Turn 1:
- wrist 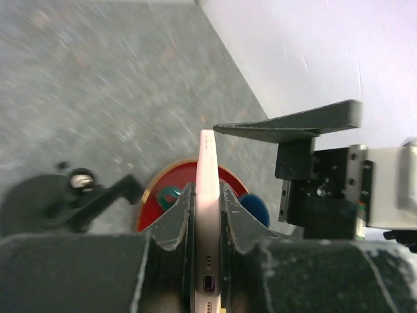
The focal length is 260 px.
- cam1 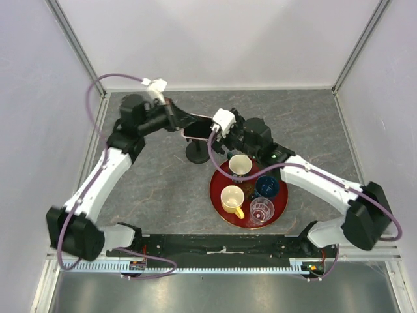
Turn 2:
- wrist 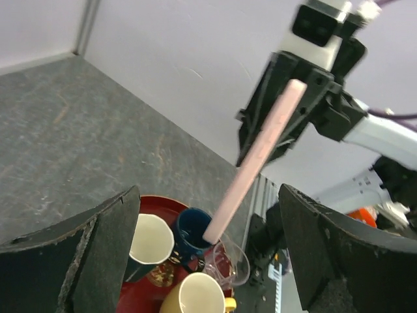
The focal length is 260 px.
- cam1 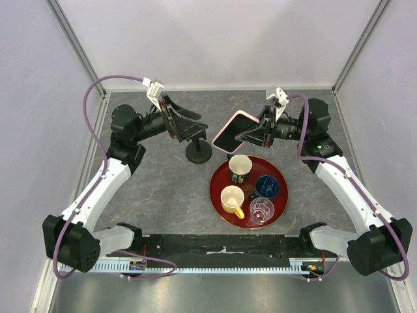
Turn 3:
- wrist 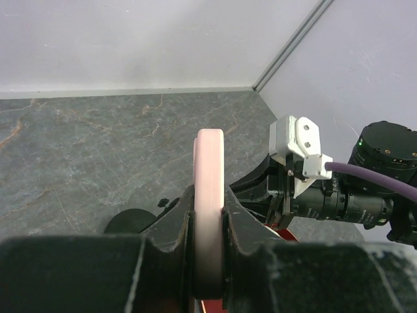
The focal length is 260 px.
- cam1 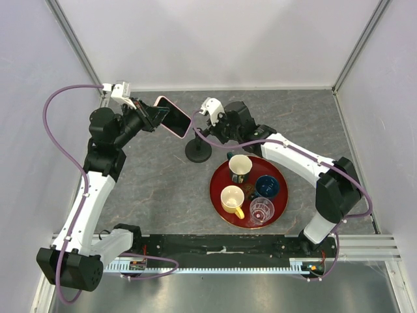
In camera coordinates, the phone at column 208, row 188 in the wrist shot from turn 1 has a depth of 13.1 cm.
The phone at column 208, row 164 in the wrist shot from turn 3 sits 10.5 cm from the camera.
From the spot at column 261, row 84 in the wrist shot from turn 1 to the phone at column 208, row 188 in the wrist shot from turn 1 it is 74.9 cm.
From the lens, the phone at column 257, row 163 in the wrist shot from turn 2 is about 19.9 cm away.
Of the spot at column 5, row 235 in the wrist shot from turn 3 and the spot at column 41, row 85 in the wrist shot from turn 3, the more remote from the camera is the spot at column 41, row 85 in the wrist shot from turn 3.
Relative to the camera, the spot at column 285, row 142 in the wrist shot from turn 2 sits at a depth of 27.4 cm.
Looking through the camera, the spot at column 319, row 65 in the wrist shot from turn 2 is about 25.9 cm away.
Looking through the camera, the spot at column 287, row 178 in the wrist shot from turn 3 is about 27.3 cm away.
